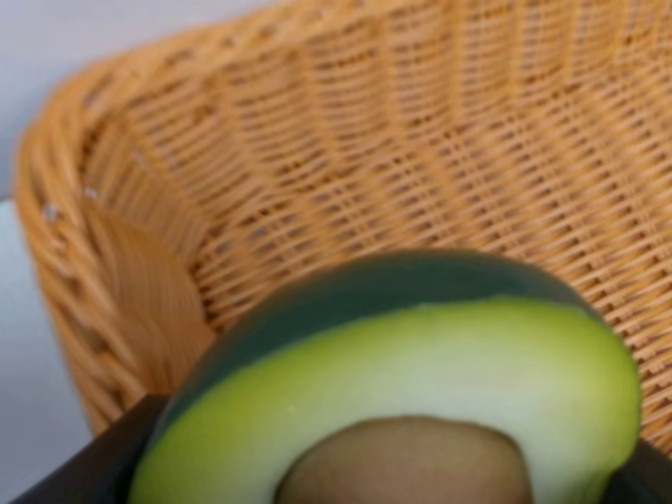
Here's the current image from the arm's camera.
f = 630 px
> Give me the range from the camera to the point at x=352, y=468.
About 76 millimetres from the camera.
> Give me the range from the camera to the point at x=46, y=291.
About 141 millimetres from the camera.
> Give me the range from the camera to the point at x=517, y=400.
About 79 millimetres from the camera.
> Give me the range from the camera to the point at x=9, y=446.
About 172 millimetres from the camera.
